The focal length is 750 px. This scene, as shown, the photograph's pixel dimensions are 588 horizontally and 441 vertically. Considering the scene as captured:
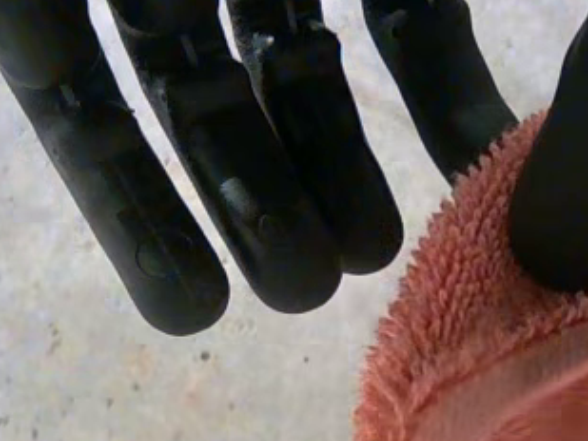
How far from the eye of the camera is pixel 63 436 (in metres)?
0.610

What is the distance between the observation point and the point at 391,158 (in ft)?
2.099

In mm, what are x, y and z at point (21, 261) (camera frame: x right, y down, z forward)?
(-242, 39, 702)

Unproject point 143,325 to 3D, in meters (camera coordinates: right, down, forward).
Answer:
(-0.124, 0.089, 0.634)

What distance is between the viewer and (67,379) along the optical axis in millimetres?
632

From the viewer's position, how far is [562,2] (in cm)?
65.9

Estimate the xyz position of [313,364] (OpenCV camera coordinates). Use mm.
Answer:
(15, 112, 574)

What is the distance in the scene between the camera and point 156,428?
588 mm

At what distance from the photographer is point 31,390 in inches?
25.12

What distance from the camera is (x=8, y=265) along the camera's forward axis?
0.705 meters

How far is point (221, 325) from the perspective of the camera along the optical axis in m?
0.613

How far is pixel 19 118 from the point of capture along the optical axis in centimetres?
78.8
